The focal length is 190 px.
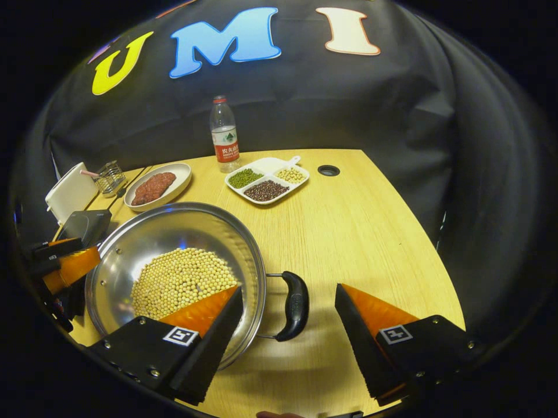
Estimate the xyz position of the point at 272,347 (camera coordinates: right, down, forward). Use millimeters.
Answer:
(-10, 170, 149)

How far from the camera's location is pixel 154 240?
0.813 feet

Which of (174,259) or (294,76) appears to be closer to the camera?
(174,259)

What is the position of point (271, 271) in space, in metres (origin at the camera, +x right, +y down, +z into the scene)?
(-0.011, 0.095, 0.236)

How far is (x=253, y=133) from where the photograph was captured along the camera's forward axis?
0.53 m

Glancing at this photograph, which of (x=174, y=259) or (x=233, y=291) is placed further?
(x=174, y=259)

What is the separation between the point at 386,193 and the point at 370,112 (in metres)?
0.31

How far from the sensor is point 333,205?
0.33 m

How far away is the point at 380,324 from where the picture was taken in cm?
7.5

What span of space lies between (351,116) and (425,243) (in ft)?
1.44

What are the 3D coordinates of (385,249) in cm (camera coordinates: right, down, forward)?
(16.0, 6.9, 24.3)

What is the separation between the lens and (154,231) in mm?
247

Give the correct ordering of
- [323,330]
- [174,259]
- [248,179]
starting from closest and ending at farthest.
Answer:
[323,330] < [174,259] < [248,179]

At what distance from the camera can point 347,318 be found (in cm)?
10.3

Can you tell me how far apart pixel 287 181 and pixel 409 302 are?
1.100ft

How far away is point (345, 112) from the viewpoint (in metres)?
0.45

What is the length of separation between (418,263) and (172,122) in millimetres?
751

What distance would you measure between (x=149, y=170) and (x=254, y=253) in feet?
2.04

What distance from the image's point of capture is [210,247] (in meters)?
0.25

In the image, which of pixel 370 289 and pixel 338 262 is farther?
pixel 338 262

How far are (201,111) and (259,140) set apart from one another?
0.718ft

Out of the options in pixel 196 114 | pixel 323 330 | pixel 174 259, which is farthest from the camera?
pixel 196 114

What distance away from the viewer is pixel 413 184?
1.719 ft
